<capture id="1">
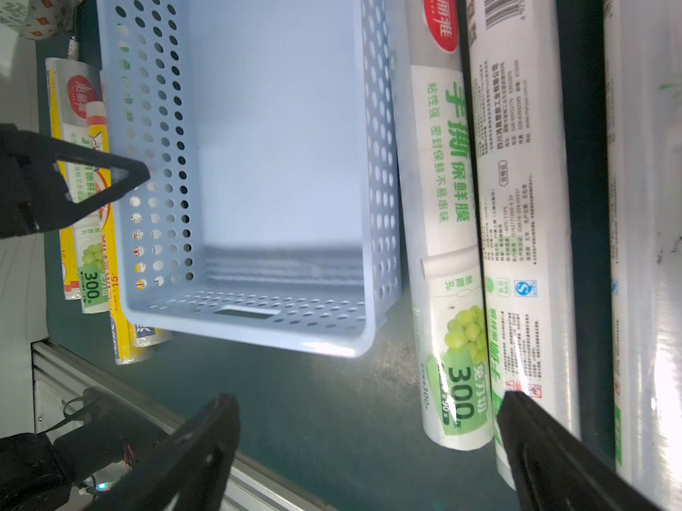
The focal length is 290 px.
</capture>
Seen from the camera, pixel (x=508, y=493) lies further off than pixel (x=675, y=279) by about 8.7cm.
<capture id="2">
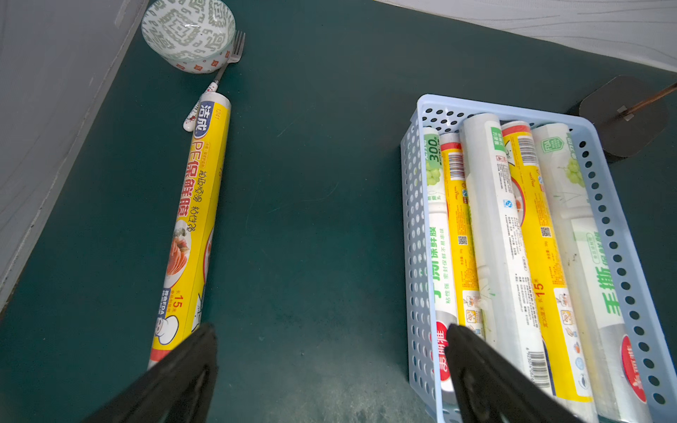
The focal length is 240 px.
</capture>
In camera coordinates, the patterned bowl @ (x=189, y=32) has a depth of 36.7cm.
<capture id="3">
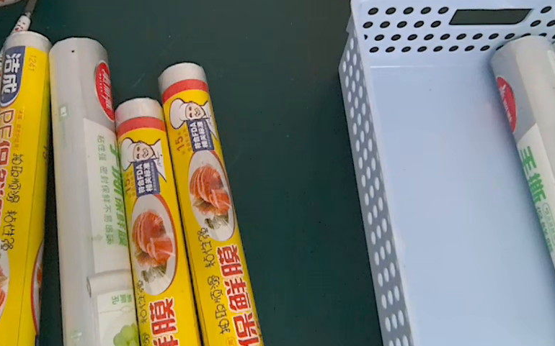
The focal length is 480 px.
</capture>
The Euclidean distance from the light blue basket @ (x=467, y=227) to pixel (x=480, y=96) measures 12.1cm.
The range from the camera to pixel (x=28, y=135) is 35.6cm.
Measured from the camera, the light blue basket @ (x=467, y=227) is 40.3cm away.
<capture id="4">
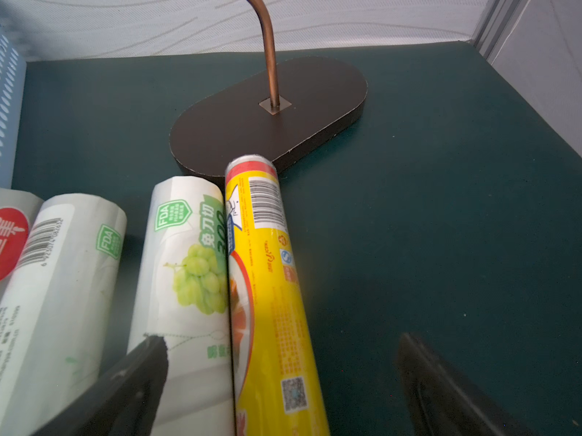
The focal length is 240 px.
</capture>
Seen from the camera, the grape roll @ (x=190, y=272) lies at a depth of 13.2cm.
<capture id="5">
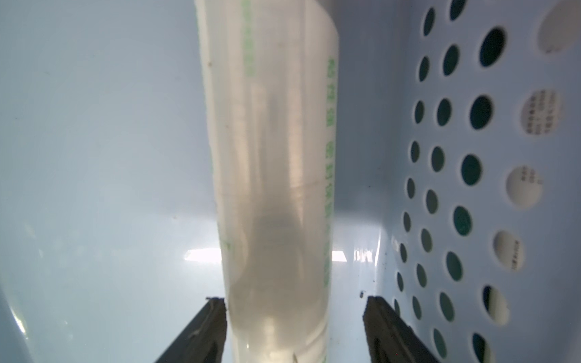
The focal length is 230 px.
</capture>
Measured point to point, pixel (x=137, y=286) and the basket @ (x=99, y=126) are 8.8cm apart.
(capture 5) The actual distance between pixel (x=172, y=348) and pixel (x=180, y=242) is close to 7.1cm.
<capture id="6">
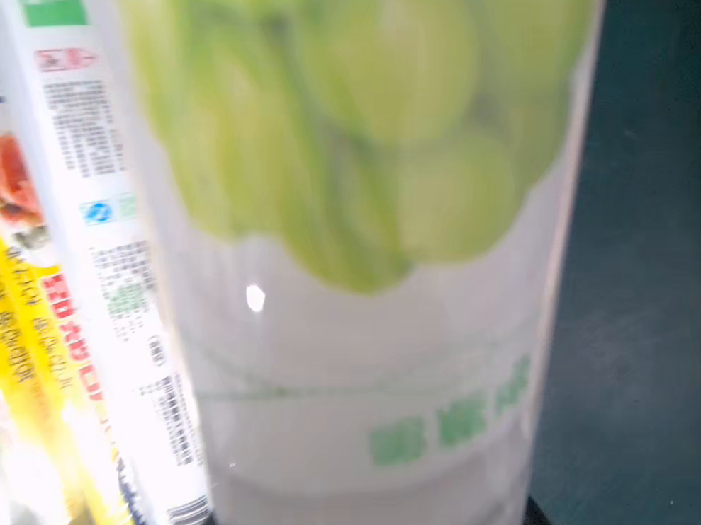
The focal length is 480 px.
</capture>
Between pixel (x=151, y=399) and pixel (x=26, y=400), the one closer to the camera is pixel (x=151, y=399).
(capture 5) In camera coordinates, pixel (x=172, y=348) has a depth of 6.6cm.
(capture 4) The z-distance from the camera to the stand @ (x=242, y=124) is 24.7cm.
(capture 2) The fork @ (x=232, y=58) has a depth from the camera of 37.1cm.
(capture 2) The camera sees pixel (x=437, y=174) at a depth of 30.6cm.
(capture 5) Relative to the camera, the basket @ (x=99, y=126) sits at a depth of 11.4cm.
